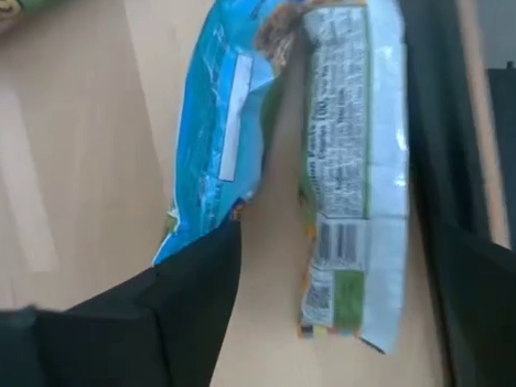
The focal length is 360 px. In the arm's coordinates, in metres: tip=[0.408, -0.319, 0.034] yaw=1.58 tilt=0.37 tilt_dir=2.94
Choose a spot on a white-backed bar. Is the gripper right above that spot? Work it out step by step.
White-backed bar: pixel (352, 165)
Spot straight below the gripper: (329, 242)
Offset right in the image ≈ 0.006 m
Offset up in the image ≈ 0.027 m
Image right, in the arm's axes = (cos(yaw), sin(yaw)) = (cos(1.58), sin(1.58)) = (-0.009, 1.000)
Image up, in the arm's axes = (-sin(yaw), cos(yaw)) = (-1.000, -0.009)
Move = offset right · image right + offset up · image up = 0.006 · (-0.009, 1.000) + 0.027 · (-1.000, -0.009) = (-0.027, 0.006) m
New position = tip + move = (0.408, -0.319) + (-0.027, 0.006) = (0.381, -0.313) m
Length of the move = √((-0.027)² + 0.006²) = 0.028 m
Lined up (within 0.02 m)? 0.028 ≥ 0.02, so no
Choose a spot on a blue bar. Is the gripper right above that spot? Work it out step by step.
Blue bar: pixel (219, 111)
Spot straight below the gripper: (329, 242)
Offset right in the image ≈ -0.038 m
Offset up in the image ≈ 0.044 m
Image right, in the arm's axes = (cos(yaw), sin(yaw)) = (cos(1.58), sin(1.58)) = (-0.009, 1.000)
Image up, in the arm's axes = (-sin(yaw), cos(yaw)) = (-1.000, -0.009)
Move = offset right · image right + offset up · image up = -0.038 · (-0.009, 1.000) + 0.044 · (-1.000, -0.009) = (-0.044, -0.038) m
New position = tip + move = (0.408, -0.319) + (-0.044, -0.038) = (0.364, -0.357) m
Length of the move = √((-0.044)² + (-0.038)²) = 0.058 m
Lined up (within 0.02 m)? 0.058 ≥ 0.02, so no
